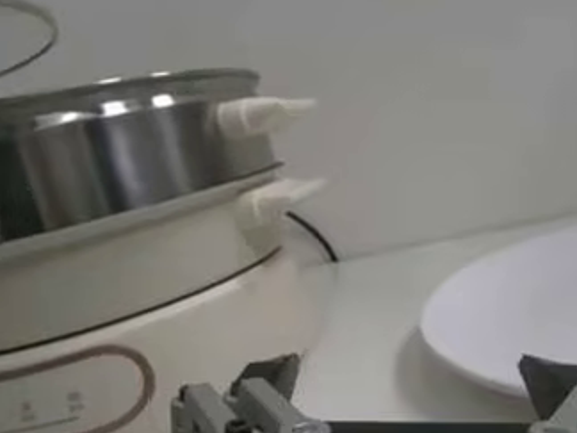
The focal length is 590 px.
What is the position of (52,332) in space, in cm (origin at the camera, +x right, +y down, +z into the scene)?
(-13.1, 6.6, 35.6)

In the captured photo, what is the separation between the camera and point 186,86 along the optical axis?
1.260ft

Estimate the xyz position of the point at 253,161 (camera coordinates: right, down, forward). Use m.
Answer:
(-0.022, -0.038, 0.423)

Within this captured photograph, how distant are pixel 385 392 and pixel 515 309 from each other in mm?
118

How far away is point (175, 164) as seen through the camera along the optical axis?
37.1 cm

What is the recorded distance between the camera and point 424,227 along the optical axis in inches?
28.99

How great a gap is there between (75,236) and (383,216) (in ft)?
1.524

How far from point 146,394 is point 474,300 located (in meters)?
0.229

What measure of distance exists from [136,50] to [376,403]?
58.7cm

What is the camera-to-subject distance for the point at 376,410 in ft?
1.113

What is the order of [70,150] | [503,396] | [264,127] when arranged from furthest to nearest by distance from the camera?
[264,127] > [70,150] > [503,396]

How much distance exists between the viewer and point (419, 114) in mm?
708

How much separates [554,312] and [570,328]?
3.1 cm

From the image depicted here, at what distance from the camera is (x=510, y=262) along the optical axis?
0.472 metres

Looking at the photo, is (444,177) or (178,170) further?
(444,177)

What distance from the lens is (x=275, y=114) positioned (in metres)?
0.411

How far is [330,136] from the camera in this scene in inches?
29.19

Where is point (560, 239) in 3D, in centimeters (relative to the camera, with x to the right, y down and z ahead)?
(24.4, 2.1, 50.0)

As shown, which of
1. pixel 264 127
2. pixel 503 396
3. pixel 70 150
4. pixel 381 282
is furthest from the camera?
pixel 381 282

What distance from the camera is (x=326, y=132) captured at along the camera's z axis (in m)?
0.741

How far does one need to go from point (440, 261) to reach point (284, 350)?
259 millimetres

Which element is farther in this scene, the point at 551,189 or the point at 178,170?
the point at 551,189

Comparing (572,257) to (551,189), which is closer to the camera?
(572,257)
